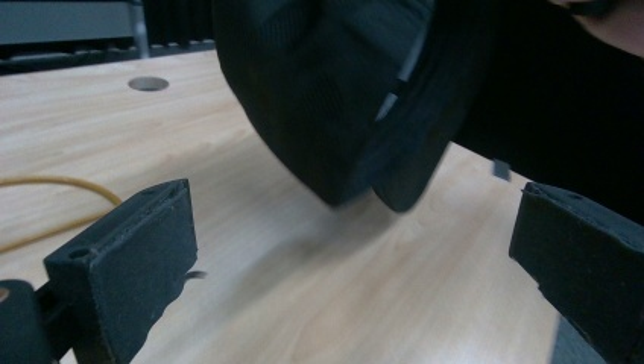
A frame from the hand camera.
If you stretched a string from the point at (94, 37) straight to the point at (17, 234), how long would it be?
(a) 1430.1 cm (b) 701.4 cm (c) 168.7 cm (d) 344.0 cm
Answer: (c)
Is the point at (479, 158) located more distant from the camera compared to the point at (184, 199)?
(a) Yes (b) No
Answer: (a)
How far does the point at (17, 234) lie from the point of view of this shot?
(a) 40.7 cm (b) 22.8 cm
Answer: (b)
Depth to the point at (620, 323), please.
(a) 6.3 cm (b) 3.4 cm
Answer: (a)
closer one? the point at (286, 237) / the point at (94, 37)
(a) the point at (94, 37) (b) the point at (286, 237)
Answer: (b)
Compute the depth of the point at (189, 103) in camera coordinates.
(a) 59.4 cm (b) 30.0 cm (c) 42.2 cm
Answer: (c)
